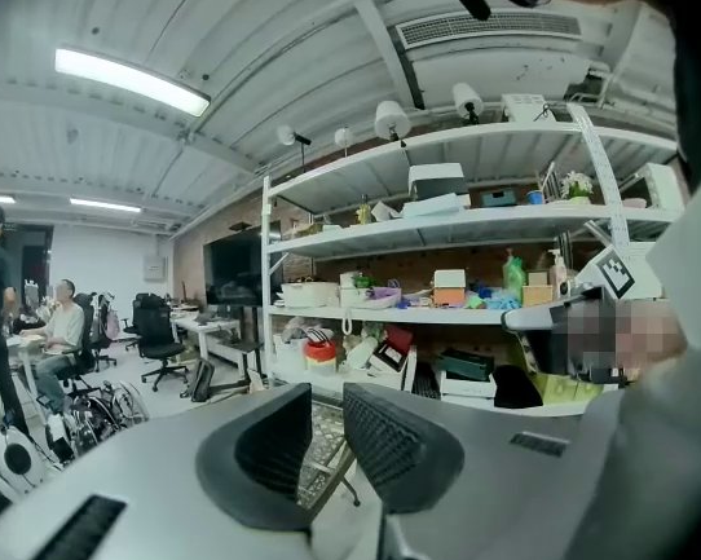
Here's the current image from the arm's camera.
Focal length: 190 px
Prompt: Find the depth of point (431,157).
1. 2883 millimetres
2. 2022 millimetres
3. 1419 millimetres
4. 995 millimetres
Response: 4. 995 millimetres

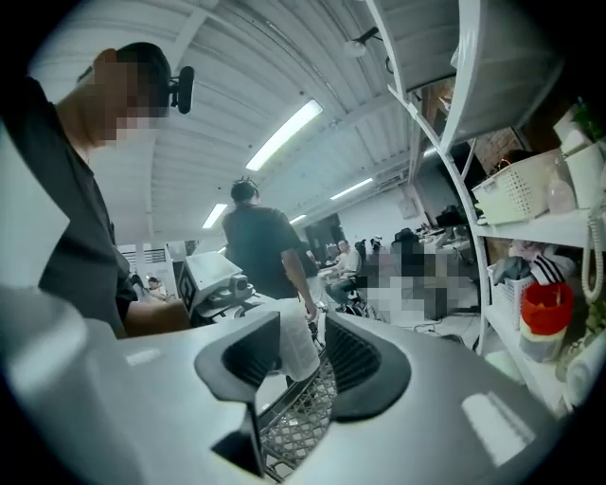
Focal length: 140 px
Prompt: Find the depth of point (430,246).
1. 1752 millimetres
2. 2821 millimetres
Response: 1. 1752 millimetres

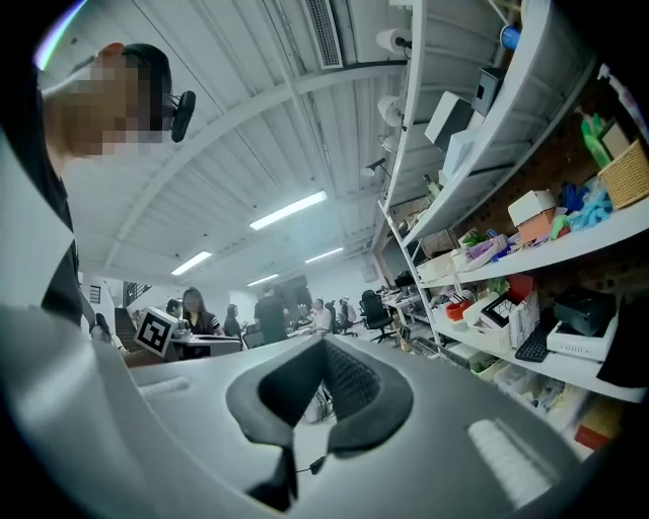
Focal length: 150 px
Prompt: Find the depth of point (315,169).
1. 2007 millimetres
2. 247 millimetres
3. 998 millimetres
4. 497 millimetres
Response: 1. 2007 millimetres

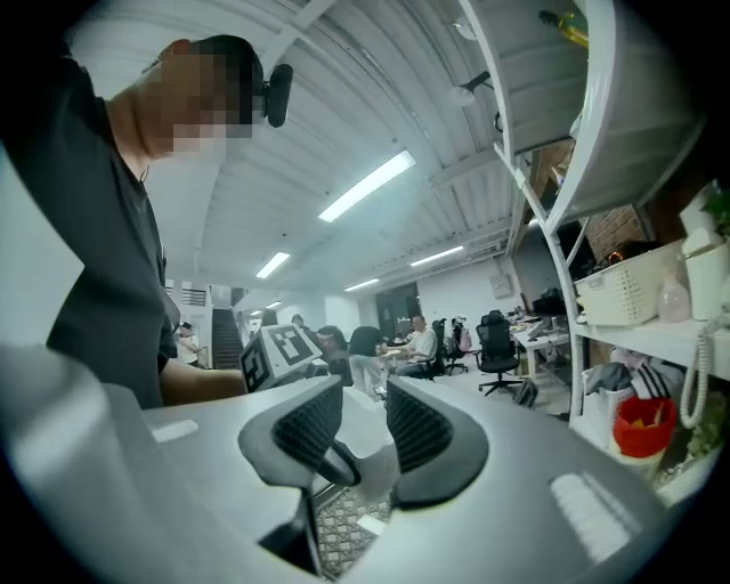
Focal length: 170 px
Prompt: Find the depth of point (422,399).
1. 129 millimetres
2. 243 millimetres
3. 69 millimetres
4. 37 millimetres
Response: 3. 69 millimetres

